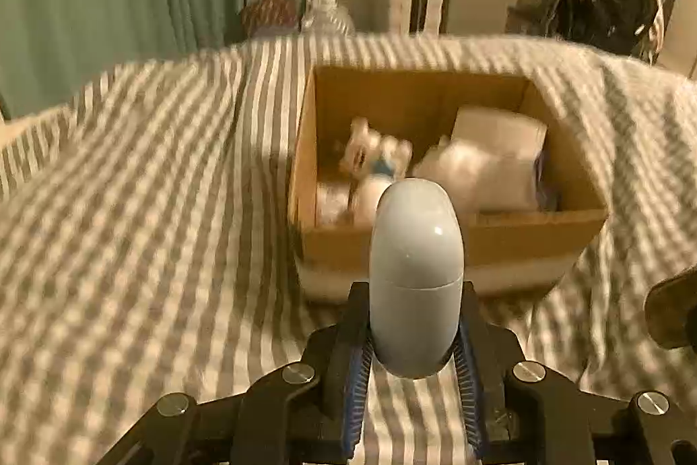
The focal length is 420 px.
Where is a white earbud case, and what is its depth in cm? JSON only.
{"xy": [417, 268], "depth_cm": 8.9}
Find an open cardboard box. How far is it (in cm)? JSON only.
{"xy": [516, 240], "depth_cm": 27.2}
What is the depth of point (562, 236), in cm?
28.0
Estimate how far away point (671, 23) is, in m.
2.383
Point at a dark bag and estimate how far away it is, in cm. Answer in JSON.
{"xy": [605, 2], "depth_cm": 129.1}
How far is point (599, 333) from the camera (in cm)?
29.9
